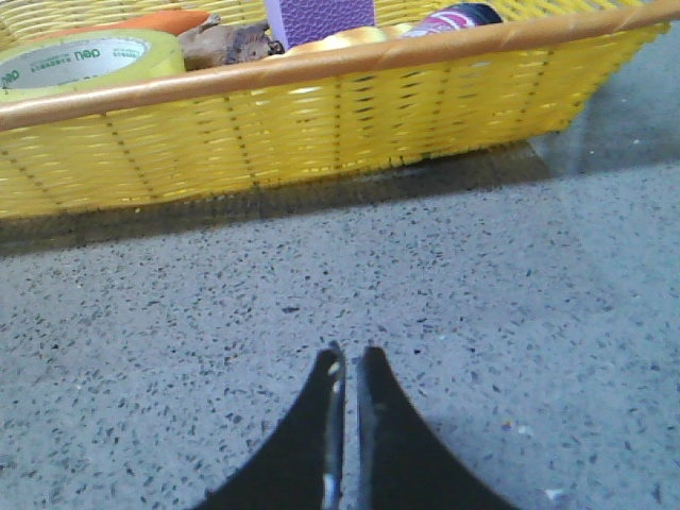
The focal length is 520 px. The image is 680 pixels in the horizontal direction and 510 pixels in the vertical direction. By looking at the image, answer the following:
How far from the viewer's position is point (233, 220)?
0.244 meters

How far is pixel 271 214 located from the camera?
245 mm

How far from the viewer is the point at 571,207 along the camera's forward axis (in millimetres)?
226

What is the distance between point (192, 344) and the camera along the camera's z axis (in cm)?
18.4

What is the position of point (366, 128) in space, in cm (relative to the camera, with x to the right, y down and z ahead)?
(0.9, -4.9, 22.0)

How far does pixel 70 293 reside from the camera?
213 mm

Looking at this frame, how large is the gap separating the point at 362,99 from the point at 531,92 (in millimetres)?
72

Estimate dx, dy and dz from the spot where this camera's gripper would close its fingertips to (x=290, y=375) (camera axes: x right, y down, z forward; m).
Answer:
(-0.018, 0.011, 0.052)

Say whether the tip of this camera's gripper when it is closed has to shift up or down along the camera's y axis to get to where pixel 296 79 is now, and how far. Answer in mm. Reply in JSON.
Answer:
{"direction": "up", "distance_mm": 92}

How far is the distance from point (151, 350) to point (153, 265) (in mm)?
49

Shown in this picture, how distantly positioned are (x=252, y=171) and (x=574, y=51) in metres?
0.140

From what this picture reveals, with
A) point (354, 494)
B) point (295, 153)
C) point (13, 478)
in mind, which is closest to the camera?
point (354, 494)

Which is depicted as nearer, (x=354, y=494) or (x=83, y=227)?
(x=354, y=494)

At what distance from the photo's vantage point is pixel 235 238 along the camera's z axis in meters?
0.232

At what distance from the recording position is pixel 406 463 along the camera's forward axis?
0.234 ft

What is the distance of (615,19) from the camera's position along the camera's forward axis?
0.188 meters

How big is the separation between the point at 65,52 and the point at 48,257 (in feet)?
0.463

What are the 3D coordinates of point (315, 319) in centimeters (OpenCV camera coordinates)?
(-1.1, 2.7, 18.8)

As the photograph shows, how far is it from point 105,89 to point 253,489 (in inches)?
6.45

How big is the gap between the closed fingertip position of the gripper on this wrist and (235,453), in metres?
0.053

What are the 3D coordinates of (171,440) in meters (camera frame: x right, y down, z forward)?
(-0.051, 0.058, 0.155)

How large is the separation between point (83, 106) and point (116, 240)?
0.072 m

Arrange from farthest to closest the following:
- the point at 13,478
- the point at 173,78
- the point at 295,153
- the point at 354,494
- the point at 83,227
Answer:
the point at 83,227 → the point at 295,153 → the point at 173,78 → the point at 13,478 → the point at 354,494

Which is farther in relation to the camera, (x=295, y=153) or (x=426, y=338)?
(x=295, y=153)

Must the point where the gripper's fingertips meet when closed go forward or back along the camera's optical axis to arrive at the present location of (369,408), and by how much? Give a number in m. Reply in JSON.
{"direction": "back", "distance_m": 0.030}

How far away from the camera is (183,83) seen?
18.6cm

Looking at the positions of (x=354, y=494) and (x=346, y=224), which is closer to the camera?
(x=354, y=494)
